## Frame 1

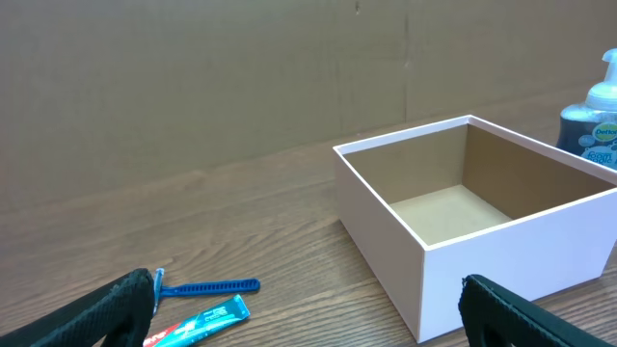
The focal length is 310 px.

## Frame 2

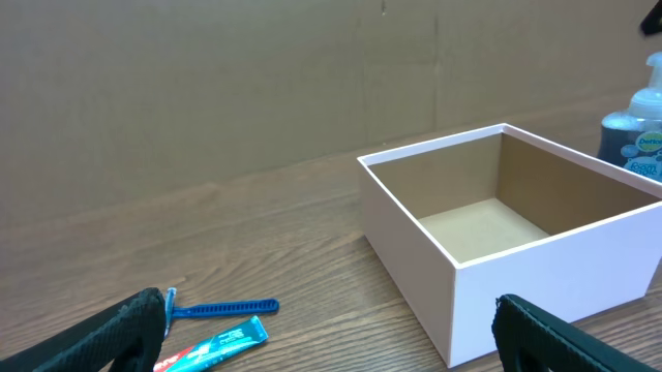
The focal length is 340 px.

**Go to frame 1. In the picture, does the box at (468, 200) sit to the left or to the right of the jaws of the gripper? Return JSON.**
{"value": "right"}

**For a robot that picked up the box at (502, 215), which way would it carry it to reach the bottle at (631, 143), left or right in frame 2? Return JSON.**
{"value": "right"}

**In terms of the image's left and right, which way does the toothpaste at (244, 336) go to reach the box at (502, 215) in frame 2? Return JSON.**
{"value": "right"}

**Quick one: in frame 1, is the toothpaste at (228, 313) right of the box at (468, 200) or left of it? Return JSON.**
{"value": "left"}

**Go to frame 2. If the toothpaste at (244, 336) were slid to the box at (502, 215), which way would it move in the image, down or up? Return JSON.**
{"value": "up"}

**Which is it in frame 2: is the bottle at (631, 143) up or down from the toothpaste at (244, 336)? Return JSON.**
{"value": "up"}

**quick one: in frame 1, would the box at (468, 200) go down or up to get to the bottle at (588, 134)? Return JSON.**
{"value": "up"}

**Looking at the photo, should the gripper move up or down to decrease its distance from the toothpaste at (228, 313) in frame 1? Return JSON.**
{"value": "down"}

